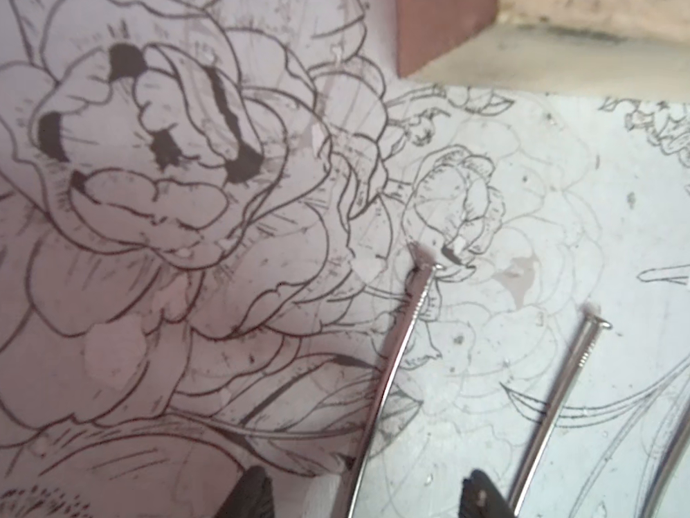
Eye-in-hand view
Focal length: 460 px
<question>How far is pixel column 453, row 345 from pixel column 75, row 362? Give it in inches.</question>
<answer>I'd say 3.3 in.</answer>
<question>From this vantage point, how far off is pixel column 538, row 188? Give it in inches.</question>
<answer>I'd say 4.9 in.</answer>
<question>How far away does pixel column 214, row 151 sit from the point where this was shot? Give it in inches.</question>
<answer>About 3.9 in.</answer>
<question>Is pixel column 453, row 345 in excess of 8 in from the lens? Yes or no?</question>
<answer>No.</answer>
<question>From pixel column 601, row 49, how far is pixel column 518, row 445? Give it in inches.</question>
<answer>About 3.8 in, straight-line.</answer>
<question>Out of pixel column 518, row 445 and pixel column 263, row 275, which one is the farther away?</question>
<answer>That would be pixel column 518, row 445.</answer>
